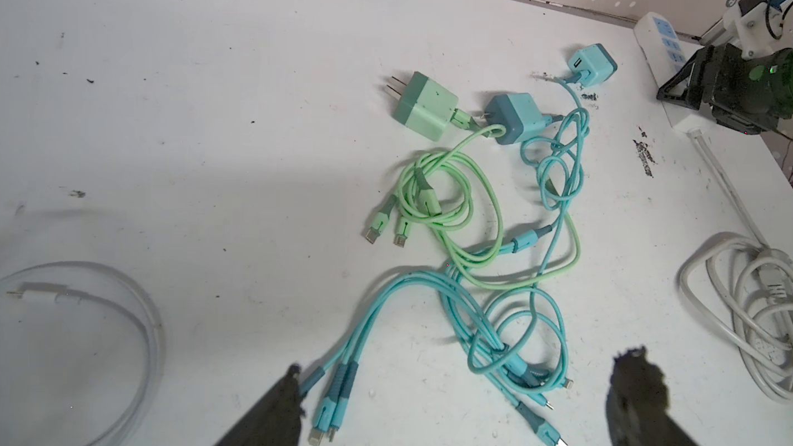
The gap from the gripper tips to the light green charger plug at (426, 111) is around 24.1cm.
